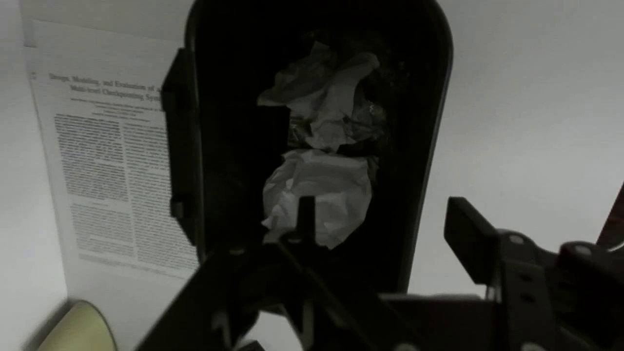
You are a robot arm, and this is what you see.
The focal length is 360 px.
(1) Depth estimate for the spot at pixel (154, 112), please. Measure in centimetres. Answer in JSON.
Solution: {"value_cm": 38.2}
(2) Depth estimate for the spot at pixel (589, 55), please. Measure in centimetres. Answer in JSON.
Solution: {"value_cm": 27.9}
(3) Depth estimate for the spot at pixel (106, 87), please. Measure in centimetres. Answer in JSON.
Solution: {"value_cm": 38.6}
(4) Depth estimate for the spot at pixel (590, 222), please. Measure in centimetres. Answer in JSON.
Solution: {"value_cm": 31.9}
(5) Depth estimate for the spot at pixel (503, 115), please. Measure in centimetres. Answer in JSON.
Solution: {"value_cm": 30.7}
